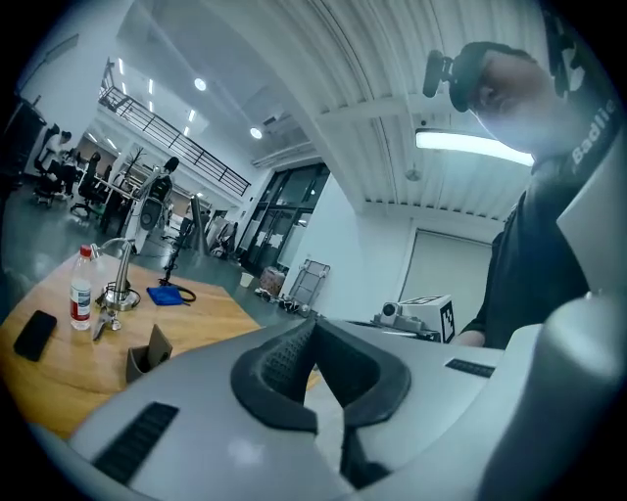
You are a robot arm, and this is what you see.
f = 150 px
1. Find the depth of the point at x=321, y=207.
Depth: 345.7 centimeters.
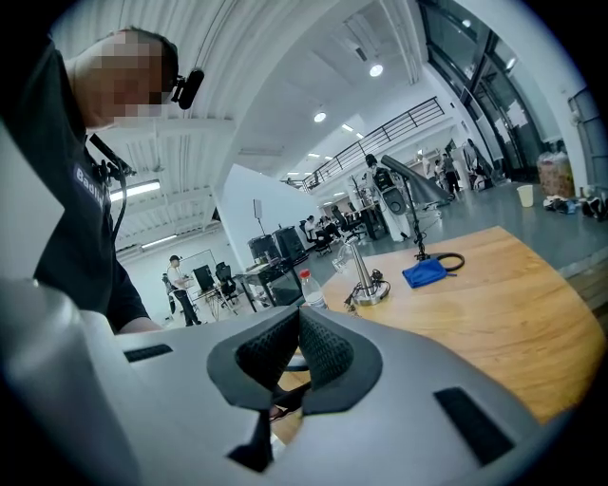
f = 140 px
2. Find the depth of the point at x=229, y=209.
Depth: 313.4 centimeters.
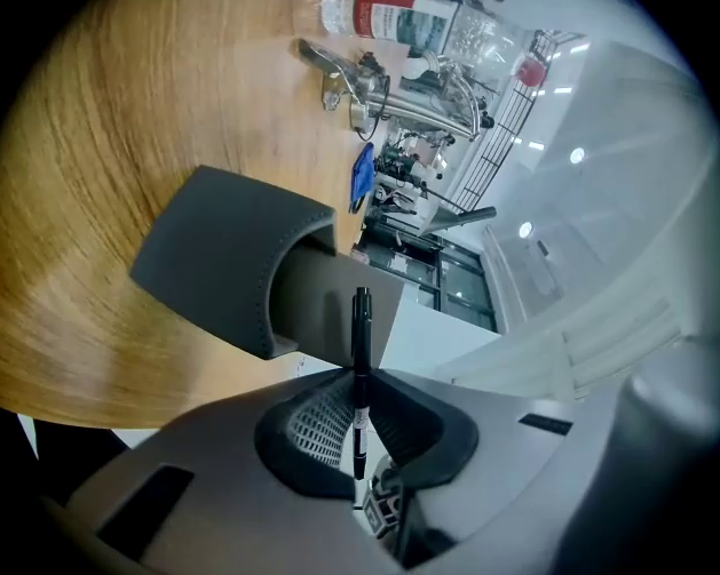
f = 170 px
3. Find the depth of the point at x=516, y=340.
Depth: 145.6 centimeters.
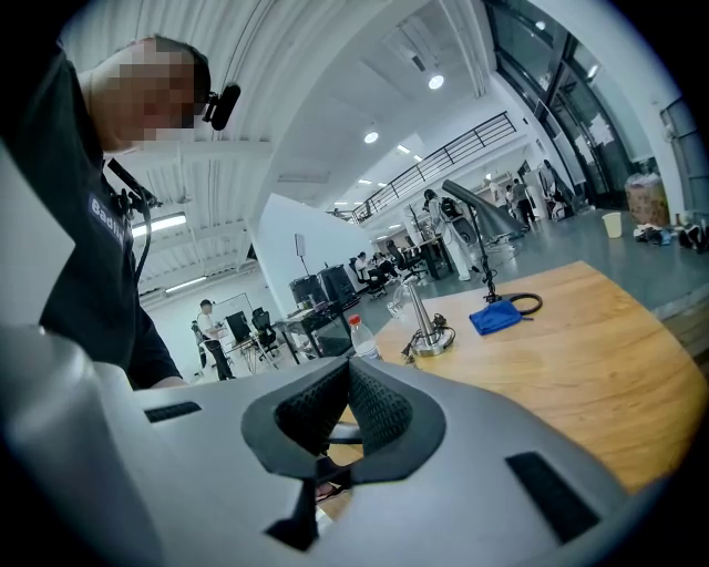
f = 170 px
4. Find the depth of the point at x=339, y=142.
Depth: 303.2 centimeters.
